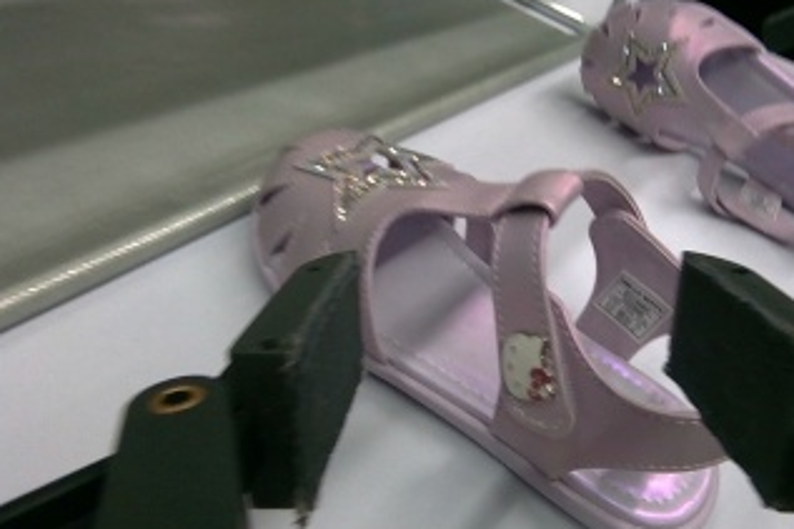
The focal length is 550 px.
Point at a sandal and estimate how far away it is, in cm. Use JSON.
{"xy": [524, 374], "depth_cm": 13.0}
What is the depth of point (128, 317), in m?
0.170
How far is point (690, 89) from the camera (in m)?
0.265
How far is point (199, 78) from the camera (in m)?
0.263
